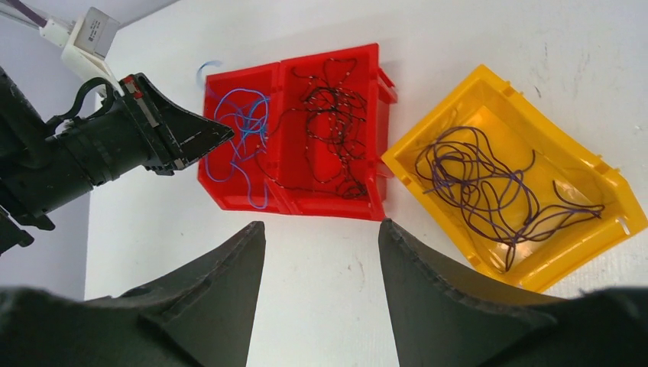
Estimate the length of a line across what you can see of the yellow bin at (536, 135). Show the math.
Real span ~ 17.8 cm
Opposite edges: (440, 104), (585, 261)
Span in the image = sqrt((585 - 440)**2 + (261 - 104)**2) = 214 px
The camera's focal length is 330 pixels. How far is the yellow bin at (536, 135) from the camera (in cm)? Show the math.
Depth = focal length * real span / span in the image = 330 * 17.8 / 214 = 27.4 cm
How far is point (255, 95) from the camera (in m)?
0.44
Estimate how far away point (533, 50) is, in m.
0.33
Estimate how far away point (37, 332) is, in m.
0.04
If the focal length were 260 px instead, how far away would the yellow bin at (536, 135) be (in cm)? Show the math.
Depth = focal length * real span / span in the image = 260 * 17.8 / 214 = 21.6 cm
